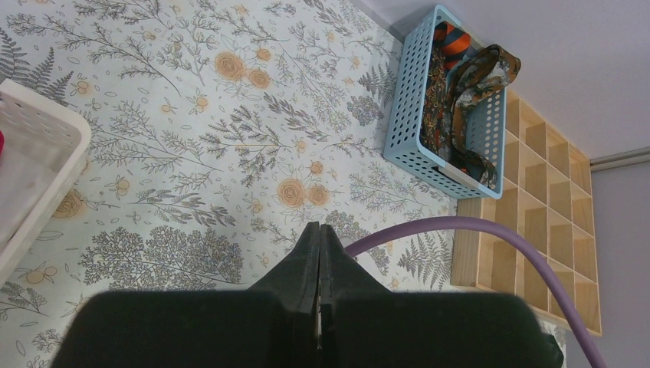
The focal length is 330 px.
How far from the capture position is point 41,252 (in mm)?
291

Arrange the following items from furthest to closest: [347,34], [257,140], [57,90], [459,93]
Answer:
[459,93] > [347,34] > [257,140] > [57,90]

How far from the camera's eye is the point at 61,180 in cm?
23.9

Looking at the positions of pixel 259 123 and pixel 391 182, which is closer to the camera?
pixel 259 123

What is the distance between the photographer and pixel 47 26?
1.072 feet

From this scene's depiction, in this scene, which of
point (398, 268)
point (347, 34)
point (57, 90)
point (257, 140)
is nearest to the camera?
point (57, 90)

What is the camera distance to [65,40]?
0.332 meters

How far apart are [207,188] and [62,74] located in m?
0.178

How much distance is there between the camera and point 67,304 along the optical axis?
29.3cm

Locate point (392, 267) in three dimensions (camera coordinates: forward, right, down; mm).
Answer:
(501, 99, 122)

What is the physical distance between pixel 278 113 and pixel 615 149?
0.862m

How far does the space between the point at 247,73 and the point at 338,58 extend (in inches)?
6.45

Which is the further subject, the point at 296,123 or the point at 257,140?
the point at 296,123

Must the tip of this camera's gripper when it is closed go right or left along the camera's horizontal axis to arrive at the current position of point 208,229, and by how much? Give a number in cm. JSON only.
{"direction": "left", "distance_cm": 13.1}

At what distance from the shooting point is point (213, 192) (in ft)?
1.251

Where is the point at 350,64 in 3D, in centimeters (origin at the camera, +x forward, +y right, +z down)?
(53.9, 3.9, -20.3)

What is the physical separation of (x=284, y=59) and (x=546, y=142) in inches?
25.00

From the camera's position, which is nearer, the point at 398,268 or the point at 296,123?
the point at 296,123

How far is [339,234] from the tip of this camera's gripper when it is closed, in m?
0.317

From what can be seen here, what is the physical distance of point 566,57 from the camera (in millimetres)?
605

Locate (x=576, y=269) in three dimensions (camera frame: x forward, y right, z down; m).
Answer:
(0.764, 0.585, 0.192)

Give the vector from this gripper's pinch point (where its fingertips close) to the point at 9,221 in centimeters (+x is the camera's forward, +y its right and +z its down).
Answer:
(10.6, -24.5, 0.8)

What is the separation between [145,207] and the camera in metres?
0.341

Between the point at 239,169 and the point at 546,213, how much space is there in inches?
25.07

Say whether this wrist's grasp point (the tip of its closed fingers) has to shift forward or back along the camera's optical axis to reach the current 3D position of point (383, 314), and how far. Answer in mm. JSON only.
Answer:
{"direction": "back", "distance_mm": 117}

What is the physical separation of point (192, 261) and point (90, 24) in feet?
0.899

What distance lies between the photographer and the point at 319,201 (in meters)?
0.456
